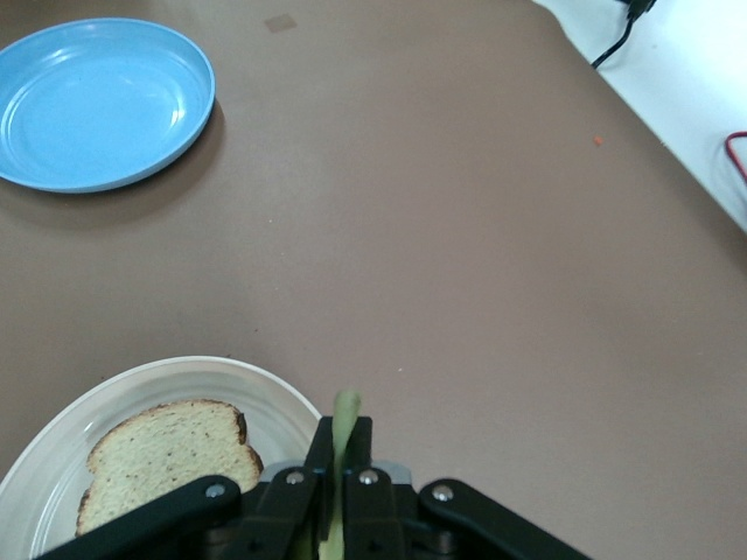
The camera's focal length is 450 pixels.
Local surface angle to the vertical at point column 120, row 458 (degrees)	84
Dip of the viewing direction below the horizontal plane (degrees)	63
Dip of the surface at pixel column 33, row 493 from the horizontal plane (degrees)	27
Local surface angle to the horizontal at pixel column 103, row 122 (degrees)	1
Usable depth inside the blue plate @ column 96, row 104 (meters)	0.020
